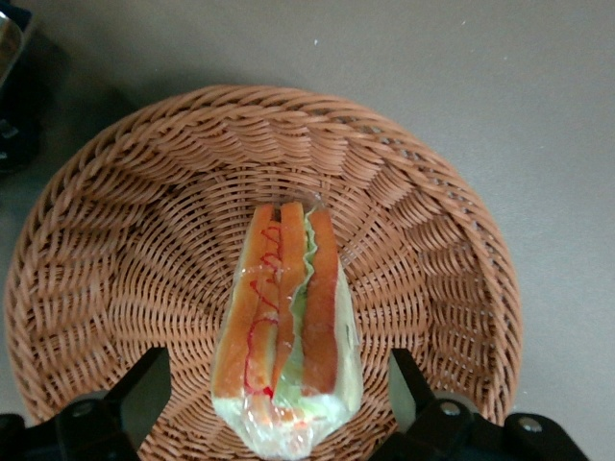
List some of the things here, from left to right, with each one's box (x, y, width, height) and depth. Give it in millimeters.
brown wicker basket: [5, 85, 516, 374], 242 mm
wrapped hot dog sandwich: [211, 203, 151, 256], 131 mm

